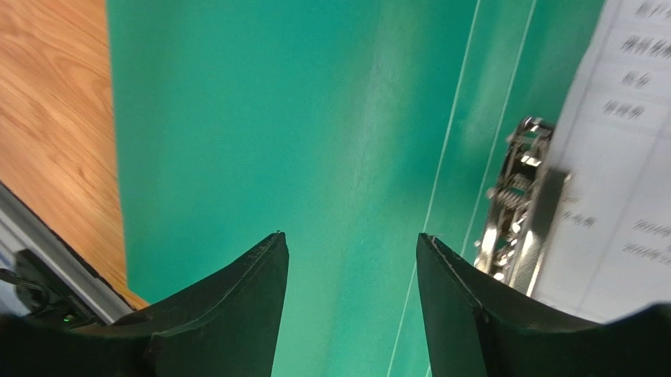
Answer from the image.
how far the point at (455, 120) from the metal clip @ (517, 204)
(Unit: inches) 1.7 in
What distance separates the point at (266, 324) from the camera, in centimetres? 11.4 cm
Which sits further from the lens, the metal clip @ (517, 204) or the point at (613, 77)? The metal clip @ (517, 204)
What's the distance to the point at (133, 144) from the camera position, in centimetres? 28.8 cm
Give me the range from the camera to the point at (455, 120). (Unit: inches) 6.8 in
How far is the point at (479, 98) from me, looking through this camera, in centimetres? 16.6 cm
